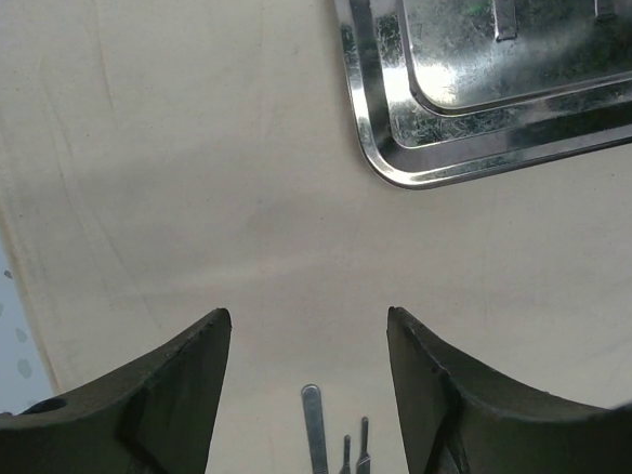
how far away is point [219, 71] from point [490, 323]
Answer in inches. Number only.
8.5
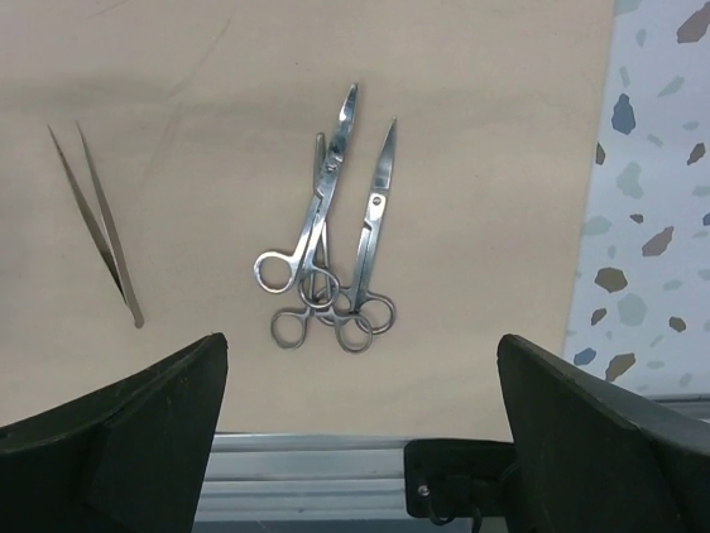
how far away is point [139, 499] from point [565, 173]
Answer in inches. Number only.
10.5
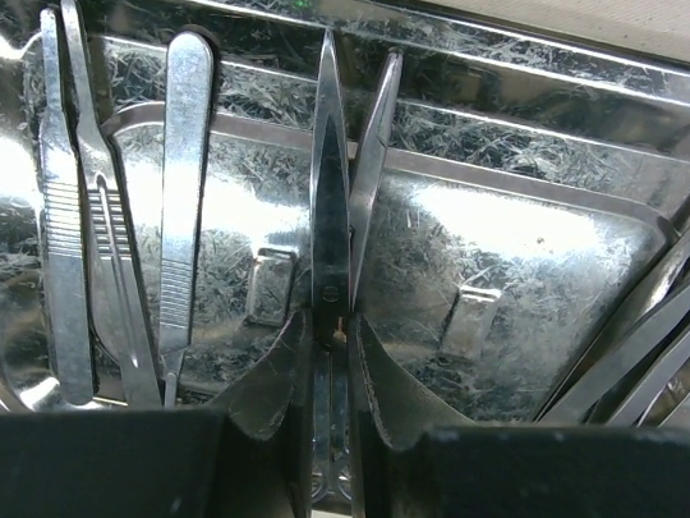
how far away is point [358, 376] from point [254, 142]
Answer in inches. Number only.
2.6
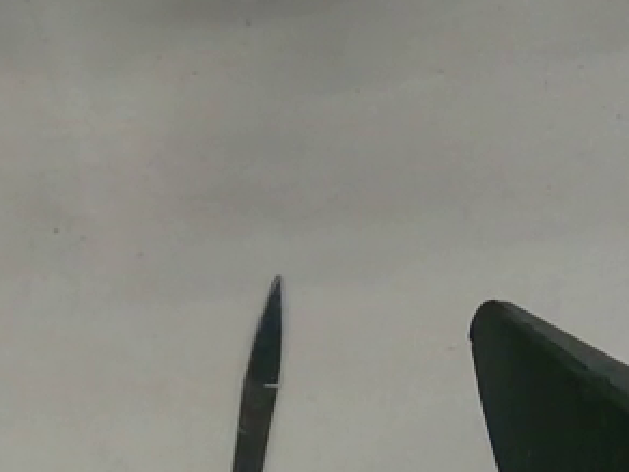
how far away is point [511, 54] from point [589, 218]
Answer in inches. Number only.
2.1
